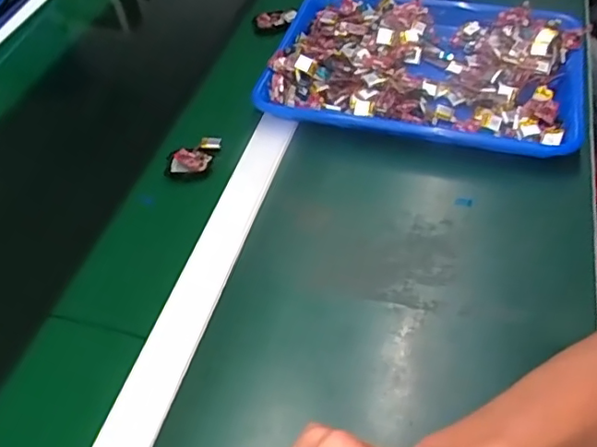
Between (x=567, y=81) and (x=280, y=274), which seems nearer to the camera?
(x=280, y=274)

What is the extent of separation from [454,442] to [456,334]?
0.116 metres

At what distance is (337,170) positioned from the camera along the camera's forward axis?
58.5cm

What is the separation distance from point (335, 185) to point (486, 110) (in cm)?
18.4

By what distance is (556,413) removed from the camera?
0.343m

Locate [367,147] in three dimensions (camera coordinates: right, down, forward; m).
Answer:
(0.073, -0.079, 0.603)

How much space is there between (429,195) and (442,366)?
17.7 centimetres

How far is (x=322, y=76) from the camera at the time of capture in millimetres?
625

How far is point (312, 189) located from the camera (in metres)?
0.558

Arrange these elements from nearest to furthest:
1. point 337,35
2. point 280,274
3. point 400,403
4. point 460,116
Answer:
1. point 400,403
2. point 280,274
3. point 460,116
4. point 337,35

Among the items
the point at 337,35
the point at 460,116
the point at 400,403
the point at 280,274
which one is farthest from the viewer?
the point at 337,35

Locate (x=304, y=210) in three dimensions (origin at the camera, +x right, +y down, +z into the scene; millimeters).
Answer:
(6, -12, 538)

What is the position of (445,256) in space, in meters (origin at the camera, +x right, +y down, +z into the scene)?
(0.126, 0.028, 0.494)

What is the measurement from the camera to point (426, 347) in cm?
44.3

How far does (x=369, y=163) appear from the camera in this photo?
0.594 metres

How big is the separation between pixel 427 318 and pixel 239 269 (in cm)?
16.3

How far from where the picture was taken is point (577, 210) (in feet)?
1.675

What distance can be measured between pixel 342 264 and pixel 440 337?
103mm

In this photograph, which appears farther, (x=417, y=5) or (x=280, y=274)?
(x=417, y=5)

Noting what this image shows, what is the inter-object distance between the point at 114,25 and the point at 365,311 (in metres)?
2.623

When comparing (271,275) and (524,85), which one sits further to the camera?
(524,85)

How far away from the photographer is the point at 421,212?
1.738ft

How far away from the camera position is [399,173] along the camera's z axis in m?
0.581
